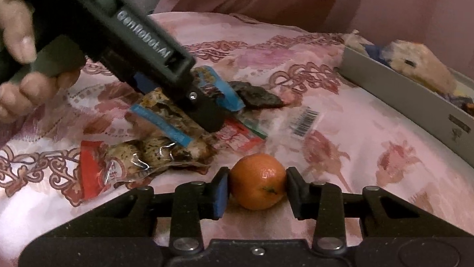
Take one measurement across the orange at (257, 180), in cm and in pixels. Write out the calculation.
True size ≈ 3.1 cm
Opposite edges: (257, 153), (257, 210)
Size in the image = 210 - 153 = 57 px
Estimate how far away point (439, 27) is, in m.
0.397
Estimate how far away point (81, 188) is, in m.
0.125
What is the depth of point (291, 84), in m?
0.226
